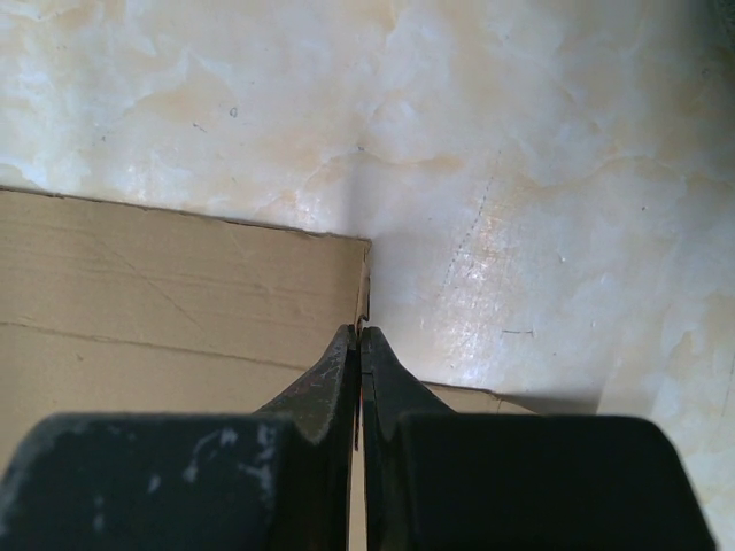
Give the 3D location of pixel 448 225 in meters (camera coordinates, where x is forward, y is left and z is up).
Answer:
(0.178, -0.032, 0.021)

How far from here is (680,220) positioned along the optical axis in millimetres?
176

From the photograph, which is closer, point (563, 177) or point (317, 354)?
point (563, 177)

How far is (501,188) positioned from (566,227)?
31 mm

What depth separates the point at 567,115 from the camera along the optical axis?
165 mm

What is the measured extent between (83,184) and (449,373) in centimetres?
16.9

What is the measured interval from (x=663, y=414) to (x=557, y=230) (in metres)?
0.103

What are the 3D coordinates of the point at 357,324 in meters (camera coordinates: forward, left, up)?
(0.188, 0.004, -0.019)

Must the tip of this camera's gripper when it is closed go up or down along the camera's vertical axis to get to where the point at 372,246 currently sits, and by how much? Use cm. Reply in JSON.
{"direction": "up", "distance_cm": 3.3}

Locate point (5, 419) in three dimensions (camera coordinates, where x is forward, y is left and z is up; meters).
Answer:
(0.207, 0.168, -0.065)

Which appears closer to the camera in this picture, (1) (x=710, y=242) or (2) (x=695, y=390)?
(1) (x=710, y=242)

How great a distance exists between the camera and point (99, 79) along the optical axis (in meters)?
0.163

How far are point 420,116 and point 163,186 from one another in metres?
0.102

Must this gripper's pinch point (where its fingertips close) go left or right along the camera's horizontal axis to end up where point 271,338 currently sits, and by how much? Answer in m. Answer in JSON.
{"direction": "left", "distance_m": 0.037}

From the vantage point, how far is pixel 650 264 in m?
0.181

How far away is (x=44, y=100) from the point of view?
166 millimetres

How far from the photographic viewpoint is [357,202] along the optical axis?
0.176 m

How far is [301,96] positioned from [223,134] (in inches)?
1.29

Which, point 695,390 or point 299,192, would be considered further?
point 695,390

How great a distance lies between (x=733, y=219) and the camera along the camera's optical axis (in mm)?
176

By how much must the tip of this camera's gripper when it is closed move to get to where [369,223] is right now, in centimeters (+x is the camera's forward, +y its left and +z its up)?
(2.9, -0.4, 4.2)

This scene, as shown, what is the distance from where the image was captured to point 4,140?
0.559 feet

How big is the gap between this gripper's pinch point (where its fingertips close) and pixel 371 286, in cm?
4.1

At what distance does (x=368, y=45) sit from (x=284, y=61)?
0.031 metres

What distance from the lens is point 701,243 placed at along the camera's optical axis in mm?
179
